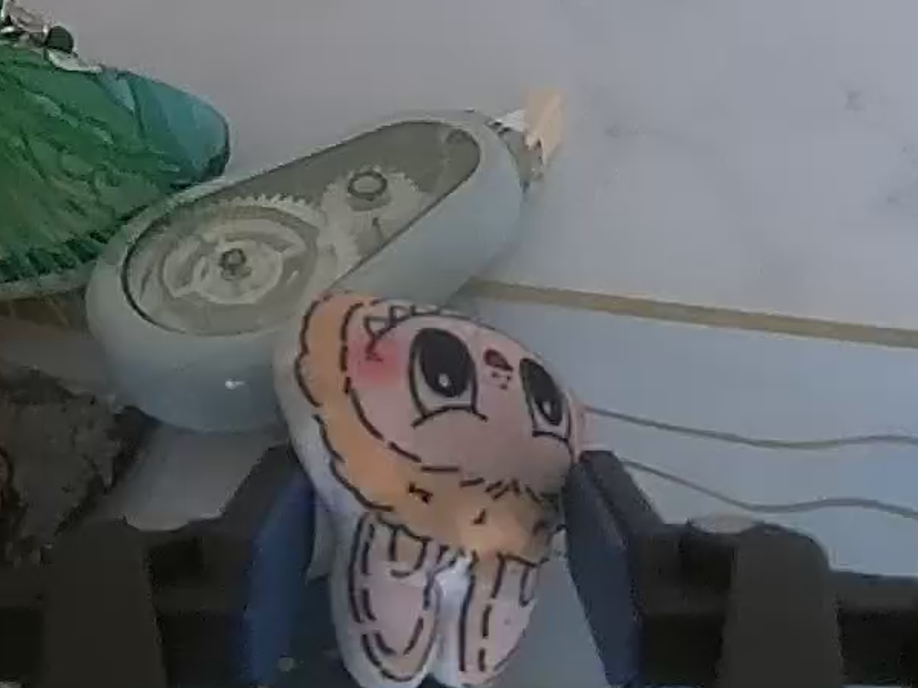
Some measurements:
Question: Measure the cartoon-face plush for me, longest side. [inches]
Answer: Around 1.9 inches, longest side.

Question: Tell me how far into the scene the cartoon-face plush sits, measured from the camera. [inches]
Answer: It's roughly 5.3 inches from the lens.

